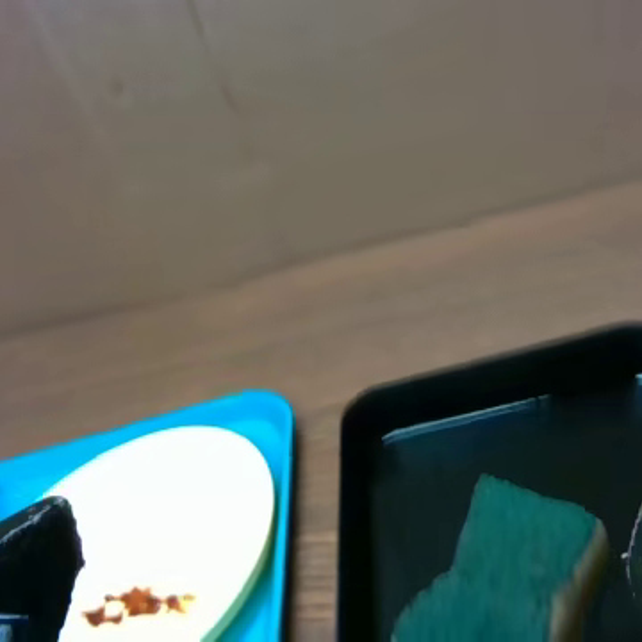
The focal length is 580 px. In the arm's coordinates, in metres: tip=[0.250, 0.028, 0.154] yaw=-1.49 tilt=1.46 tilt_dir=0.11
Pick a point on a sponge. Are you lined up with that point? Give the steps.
Sponge: at (512, 594)
Going straight down, the gripper lands: below the image
Gap right in the image ≈ 0.022 m
Gap up in the image ≈ 0.072 m
Image right, in the arm's axes = (cos(yaw), sin(yaw)) = (cos(-1.49), sin(-1.49)) = (0.081, -0.997)
Image up, in the arm's axes = (-sin(yaw), cos(yaw)) = (0.997, 0.081)
Move = gap right * image right + gap up * image up = 0.022 * (0.081, -0.997) + 0.072 * (0.997, 0.081) = (0.074, -0.016) m
Target = tip + move = (0.250, 0.028) + (0.074, -0.016) = (0.324, 0.012) m
Length of the move = sqrt(0.074^2 + (-0.016)^2) = 0.076 m
Lined up (within 0.02 m)? 0.076 >= 0.02, so no
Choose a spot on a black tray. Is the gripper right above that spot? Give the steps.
Black tray: at (600, 418)
Going straight down, the gripper lands: below the image
Gap right in the image ≈ 0.091 m
Gap up in the image ≈ 0.181 m
Image right, in the arm's axes = (cos(yaw), sin(yaw)) = (cos(-1.49), sin(-1.49)) = (0.081, -0.997)
Image up, in the arm's axes = (-sin(yaw), cos(yaw)) = (0.997, 0.081)
Move = gap right * image right + gap up * image up = 0.091 * (0.081, -0.997) + 0.181 * (0.997, 0.081) = (0.188, -0.076) m
Target = tip + move = (0.250, 0.028) + (0.188, -0.076) = (0.438, -0.048) m
Length of the move = sqrt(0.188^2 + (-0.076)^2) = 0.203 m
Lined up (within 0.02 m)? 0.203 >= 0.02, so no
